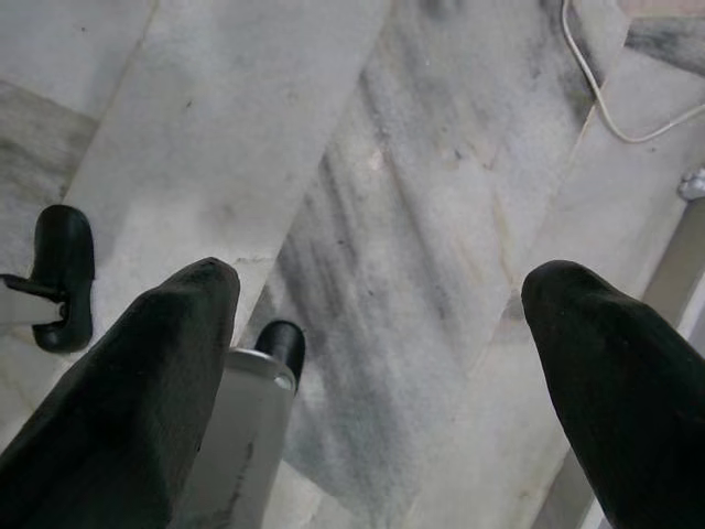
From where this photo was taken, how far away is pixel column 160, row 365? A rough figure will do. Approx. 6 cm
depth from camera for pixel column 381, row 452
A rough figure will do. Approx. 62 cm
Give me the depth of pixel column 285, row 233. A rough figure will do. Approx. 60 cm
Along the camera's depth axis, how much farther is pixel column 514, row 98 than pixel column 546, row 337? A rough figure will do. Approx. 51 cm
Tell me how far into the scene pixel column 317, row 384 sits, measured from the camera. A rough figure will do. Approx. 61 cm
